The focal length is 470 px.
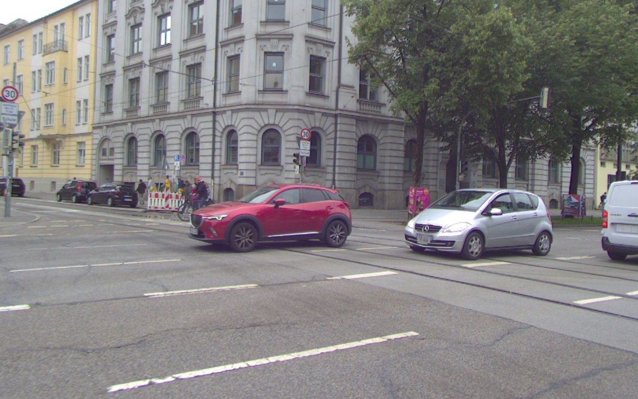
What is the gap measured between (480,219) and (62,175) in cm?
4283

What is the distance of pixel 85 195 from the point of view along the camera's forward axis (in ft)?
95.0

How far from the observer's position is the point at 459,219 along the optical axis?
425 inches

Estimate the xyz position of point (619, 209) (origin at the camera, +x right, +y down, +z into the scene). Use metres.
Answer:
(6.34, 0.19, 10.42)

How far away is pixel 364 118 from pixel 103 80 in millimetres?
23770

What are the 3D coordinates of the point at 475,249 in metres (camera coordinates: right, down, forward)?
(3.45, 1.06, 10.69)

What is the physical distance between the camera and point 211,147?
101ft

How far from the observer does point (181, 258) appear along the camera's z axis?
8.45 metres

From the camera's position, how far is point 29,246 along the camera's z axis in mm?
9571

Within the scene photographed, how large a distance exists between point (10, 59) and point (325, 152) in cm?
4195

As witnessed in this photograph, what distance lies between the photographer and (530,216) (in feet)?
38.5

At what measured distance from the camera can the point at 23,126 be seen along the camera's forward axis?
158 feet

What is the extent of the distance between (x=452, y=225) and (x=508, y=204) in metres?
1.41

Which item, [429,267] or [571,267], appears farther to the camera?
[571,267]

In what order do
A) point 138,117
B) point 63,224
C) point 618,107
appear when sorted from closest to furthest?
point 63,224 < point 618,107 < point 138,117

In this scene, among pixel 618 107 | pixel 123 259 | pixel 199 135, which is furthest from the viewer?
pixel 199 135

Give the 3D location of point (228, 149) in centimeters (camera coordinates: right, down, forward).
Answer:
(-602, -320, 3085)

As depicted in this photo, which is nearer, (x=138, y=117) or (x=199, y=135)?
(x=199, y=135)

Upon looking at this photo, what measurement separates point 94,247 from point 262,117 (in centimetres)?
2008

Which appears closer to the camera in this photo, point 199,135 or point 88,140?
point 199,135

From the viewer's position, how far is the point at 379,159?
1291 inches

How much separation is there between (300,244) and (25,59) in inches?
1998

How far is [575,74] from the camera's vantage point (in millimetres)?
21062
